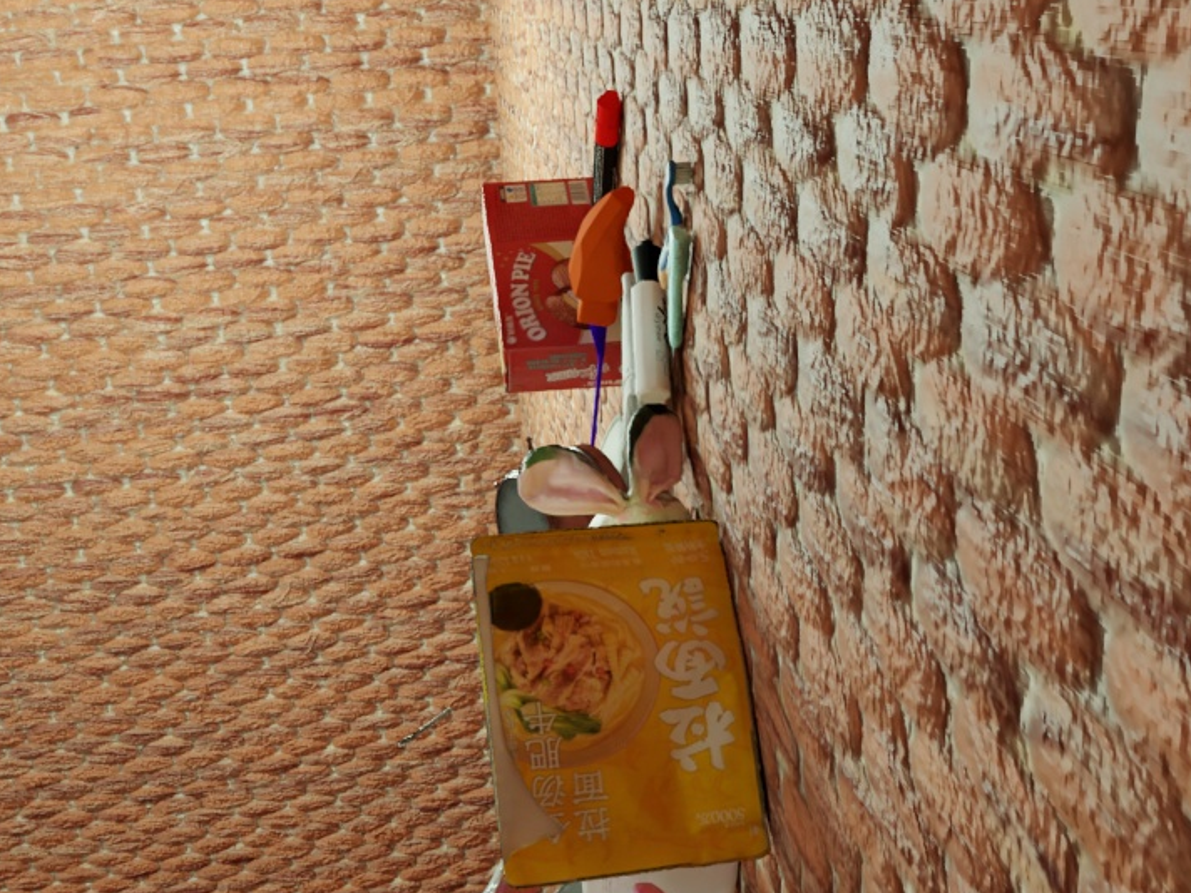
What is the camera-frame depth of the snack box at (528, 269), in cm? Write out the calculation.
Edge pixels: (533, 180), (542, 391)
Real span across the line of sight ≈ 19.6 cm
Span in the image = sqrt((542 - 533)^2 + (391 - 180)^2) = 211 px
Focal length ≈ 1530 px
Distance from the camera = focal length * real span / span in the image = 1530 * 19.6 / 211 = 142.1 cm
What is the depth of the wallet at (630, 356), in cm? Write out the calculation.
Edge pixels: (631, 272), (630, 420)
Real span across the line of sight ≈ 11.2 cm
Span in the image = sqrt((631 - 630)^2 + (420 - 272)^2) = 148 px
Distance from the camera = focal length * real span / span in the image = 1530 * 11.2 / 148 = 115.8 cm
